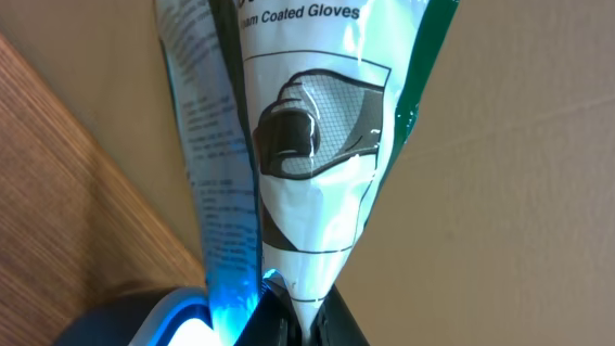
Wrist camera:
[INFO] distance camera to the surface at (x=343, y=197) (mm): 72
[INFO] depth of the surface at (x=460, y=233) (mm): 257
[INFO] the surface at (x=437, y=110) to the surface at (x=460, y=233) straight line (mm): 102
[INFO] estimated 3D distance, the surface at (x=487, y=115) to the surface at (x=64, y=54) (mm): 255
